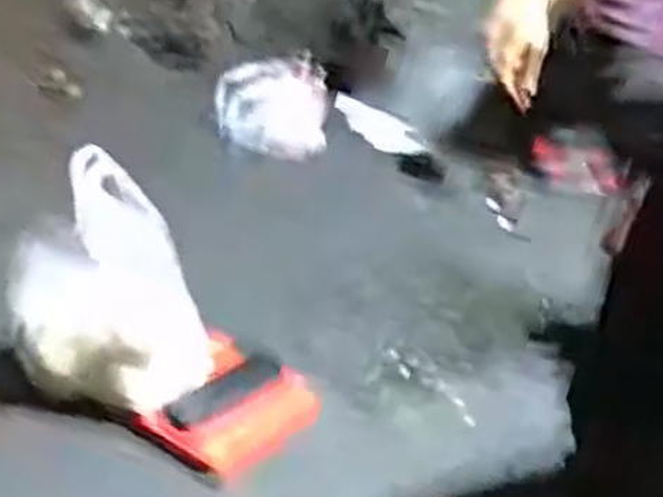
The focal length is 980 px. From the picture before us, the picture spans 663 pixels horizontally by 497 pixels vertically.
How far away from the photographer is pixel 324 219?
1.57 metres

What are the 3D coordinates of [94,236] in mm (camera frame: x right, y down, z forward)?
(-265, -12, 1095)

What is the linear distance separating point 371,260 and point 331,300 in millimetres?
133

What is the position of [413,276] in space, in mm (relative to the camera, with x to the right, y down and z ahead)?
(121, 44, 1464)

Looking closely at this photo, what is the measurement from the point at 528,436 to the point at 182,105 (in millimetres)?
1208

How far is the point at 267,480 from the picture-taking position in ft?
3.61

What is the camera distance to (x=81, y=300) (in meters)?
1.12

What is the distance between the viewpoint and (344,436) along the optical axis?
3.747ft

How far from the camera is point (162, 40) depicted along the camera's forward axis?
2.09 metres

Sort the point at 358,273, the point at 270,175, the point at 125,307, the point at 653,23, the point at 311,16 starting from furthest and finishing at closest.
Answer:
1. the point at 311,16
2. the point at 653,23
3. the point at 270,175
4. the point at 358,273
5. the point at 125,307

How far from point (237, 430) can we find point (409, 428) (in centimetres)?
20.6

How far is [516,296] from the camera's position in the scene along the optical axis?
4.667ft

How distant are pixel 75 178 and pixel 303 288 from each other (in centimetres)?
41.7

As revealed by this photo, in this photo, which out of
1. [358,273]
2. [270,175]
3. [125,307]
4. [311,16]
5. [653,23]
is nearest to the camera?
[125,307]

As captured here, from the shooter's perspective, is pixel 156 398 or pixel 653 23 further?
pixel 653 23

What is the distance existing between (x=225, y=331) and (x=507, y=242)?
1.715ft

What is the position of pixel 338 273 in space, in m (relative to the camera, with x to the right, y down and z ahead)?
(0.009, 0.039, 1.453)

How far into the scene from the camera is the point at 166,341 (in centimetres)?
115.4

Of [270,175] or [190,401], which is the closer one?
[190,401]

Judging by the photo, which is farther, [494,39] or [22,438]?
[494,39]

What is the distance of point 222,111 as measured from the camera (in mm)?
1743

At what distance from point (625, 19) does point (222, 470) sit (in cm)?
130.8

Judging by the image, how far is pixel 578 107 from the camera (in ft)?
6.43
